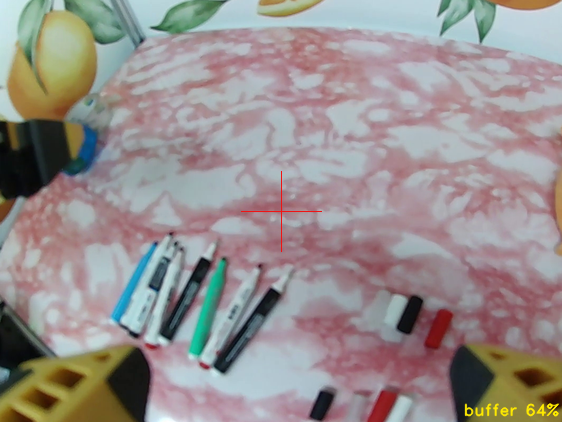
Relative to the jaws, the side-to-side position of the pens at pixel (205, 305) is 0.104 m to the left.
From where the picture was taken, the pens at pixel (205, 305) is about 0.357 m away.
